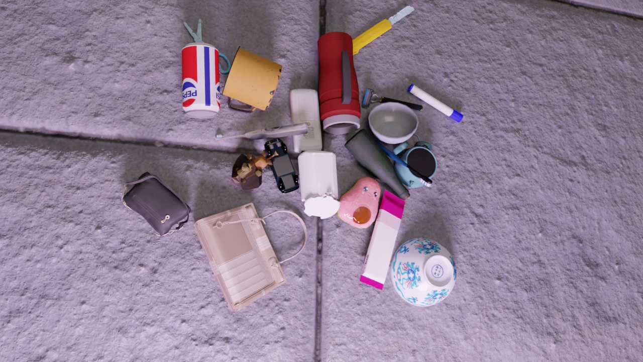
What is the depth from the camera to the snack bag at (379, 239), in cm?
95.4
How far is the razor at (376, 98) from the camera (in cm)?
103.2
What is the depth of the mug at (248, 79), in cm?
91.7
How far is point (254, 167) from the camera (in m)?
0.861
